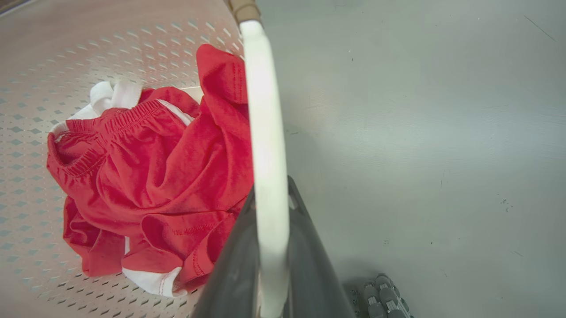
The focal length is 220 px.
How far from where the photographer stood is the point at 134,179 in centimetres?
19.2

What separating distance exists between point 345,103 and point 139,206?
1.122ft

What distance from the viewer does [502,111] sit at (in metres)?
0.327

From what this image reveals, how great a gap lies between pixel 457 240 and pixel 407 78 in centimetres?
28.9

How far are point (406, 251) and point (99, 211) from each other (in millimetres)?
450

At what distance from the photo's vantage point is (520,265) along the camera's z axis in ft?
1.130

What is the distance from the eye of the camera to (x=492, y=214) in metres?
0.348

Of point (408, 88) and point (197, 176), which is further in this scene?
point (408, 88)

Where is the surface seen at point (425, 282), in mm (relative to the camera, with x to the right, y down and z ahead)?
(256, 192, 384)

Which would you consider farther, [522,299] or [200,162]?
[522,299]

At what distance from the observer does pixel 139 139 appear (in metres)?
0.195

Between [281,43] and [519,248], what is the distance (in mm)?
545

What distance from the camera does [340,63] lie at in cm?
37.4

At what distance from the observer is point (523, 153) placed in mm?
328

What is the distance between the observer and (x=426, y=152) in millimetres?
362

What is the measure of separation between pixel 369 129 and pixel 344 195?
125mm

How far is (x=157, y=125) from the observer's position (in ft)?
0.626

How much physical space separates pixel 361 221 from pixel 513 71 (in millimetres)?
332

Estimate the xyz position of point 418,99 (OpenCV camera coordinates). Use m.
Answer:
(0.222, -0.127, 0.353)

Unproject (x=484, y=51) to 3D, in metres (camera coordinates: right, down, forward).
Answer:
(0.309, -0.193, 0.318)

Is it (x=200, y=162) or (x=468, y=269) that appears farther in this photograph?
(x=468, y=269)
